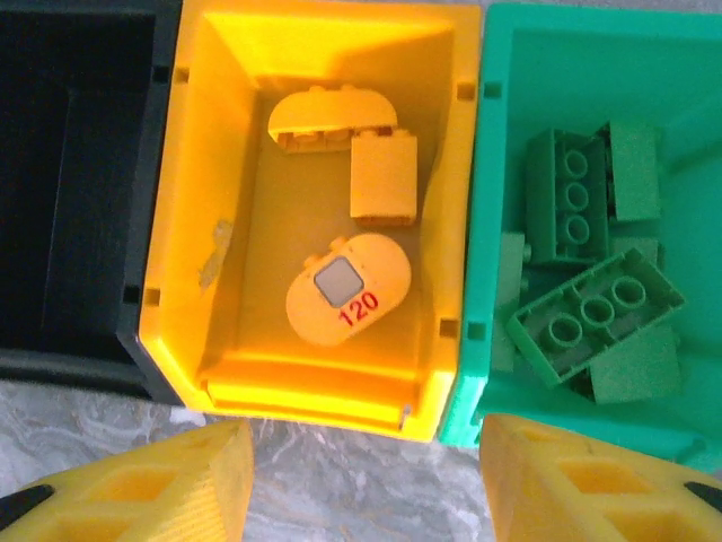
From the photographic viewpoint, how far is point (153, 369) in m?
0.190

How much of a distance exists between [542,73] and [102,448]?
0.301 m

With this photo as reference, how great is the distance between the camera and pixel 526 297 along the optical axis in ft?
0.711

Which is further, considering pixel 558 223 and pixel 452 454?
pixel 452 454

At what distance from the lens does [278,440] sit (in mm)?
244

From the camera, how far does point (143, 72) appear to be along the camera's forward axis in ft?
0.750

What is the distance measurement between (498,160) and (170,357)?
14.9cm

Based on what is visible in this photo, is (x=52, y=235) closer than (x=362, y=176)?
No

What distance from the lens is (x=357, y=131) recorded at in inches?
8.52

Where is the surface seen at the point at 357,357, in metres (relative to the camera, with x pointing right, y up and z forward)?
(-0.003, -0.045, 0.233)

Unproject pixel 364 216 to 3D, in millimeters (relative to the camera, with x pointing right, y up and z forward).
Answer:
(1, 26, 211)

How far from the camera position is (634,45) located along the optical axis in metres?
0.165

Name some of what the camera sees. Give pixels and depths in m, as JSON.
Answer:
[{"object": "orange-yellow bin", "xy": [193, 227], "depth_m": 0.184}, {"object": "black bin", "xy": [68, 171], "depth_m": 0.260}, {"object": "green bin", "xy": [502, 137], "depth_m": 0.162}]

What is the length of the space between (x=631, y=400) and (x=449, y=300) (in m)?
0.105

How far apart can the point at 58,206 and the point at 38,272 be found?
41mm

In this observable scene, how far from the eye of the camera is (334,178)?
0.244 m

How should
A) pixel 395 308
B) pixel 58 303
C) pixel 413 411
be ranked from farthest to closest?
pixel 58 303 → pixel 395 308 → pixel 413 411

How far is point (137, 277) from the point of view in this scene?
17.2cm
